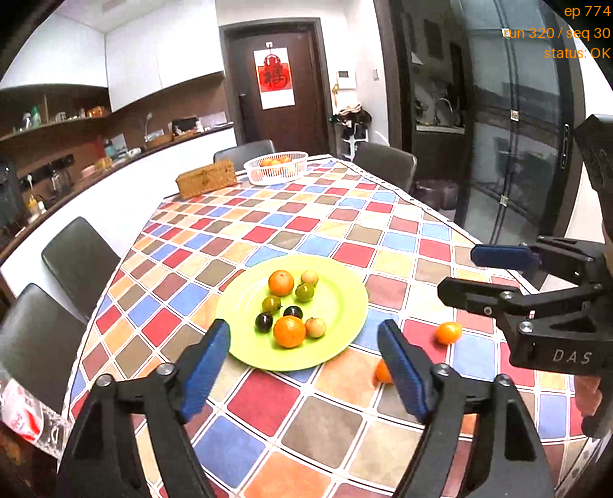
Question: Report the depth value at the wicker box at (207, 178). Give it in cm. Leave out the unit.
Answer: 86.7

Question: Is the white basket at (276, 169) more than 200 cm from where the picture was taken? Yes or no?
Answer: No

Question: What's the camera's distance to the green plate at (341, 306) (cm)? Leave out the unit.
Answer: 32.4

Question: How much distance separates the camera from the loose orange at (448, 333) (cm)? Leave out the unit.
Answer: 24.2

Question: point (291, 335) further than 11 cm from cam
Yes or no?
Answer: Yes

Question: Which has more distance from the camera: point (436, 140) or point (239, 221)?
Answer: point (436, 140)

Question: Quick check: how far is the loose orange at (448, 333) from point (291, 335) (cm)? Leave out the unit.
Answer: 19.6

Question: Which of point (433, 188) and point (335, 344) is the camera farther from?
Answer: point (433, 188)

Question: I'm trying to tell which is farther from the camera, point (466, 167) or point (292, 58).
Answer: point (292, 58)

